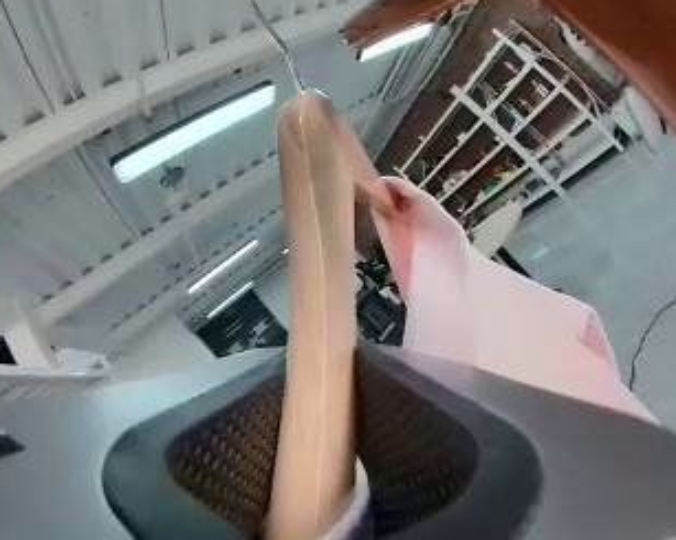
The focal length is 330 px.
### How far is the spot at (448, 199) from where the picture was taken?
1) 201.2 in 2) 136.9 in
1) 201.2 in

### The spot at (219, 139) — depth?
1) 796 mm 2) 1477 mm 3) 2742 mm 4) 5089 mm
3) 2742 mm

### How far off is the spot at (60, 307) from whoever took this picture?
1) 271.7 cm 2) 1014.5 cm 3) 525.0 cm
1) 271.7 cm

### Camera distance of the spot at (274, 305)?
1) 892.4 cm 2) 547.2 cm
2) 547.2 cm

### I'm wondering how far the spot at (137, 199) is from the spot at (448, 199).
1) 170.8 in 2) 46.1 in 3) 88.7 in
1) 170.8 in

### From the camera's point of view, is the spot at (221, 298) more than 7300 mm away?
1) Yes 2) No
2) No

